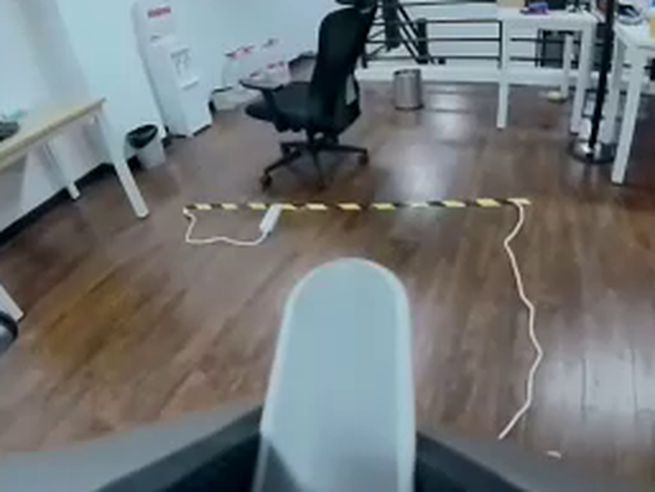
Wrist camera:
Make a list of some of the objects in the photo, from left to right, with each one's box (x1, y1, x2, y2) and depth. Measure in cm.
black trash bin: [127, 125, 166, 168], 258.8 cm
white desk: [497, 8, 596, 133], 189.2 cm

